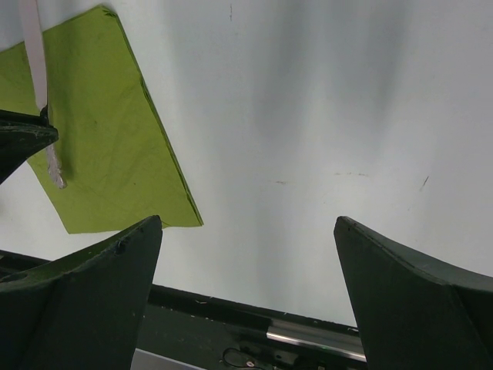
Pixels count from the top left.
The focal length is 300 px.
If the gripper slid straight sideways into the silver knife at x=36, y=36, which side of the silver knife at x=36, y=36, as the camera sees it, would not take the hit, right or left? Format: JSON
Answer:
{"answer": "left"}
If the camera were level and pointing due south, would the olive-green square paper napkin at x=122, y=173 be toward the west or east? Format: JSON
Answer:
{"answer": "east"}
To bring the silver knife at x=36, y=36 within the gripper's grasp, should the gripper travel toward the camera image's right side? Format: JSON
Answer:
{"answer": "no"}
